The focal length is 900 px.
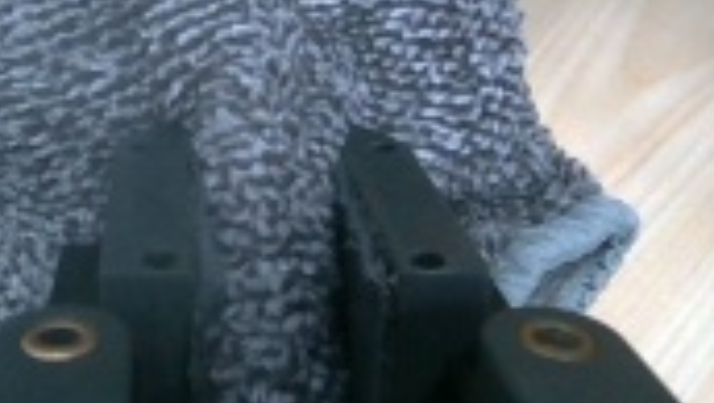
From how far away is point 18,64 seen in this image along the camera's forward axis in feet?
0.279

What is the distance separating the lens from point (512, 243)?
0.328ft

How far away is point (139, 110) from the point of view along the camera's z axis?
0.283 feet

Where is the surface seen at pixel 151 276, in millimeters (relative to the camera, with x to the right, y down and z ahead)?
(-16, 6, 67)

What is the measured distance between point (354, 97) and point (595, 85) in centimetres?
12.2

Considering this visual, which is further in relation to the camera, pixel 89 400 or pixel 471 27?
pixel 471 27

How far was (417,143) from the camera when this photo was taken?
10.0 centimetres

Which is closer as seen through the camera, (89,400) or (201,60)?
(89,400)

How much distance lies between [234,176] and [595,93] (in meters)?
0.138

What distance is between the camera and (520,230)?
102mm

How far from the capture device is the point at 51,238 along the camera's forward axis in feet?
0.273

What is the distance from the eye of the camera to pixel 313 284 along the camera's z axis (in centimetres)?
8.4

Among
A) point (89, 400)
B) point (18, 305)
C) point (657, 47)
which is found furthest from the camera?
point (657, 47)

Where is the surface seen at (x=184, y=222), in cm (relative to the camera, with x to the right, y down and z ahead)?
(-1.4, 0.2, 7.3)

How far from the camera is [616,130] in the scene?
8.10 inches

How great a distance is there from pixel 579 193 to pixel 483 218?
0.012 meters

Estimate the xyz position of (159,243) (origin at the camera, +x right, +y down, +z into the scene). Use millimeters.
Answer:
(-16, 3, 71)

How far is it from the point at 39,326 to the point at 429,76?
5.2 cm

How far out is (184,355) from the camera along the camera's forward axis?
0.231 feet

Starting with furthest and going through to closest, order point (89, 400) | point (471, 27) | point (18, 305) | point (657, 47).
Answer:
point (657, 47)
point (471, 27)
point (18, 305)
point (89, 400)

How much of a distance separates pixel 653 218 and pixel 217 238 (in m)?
0.141
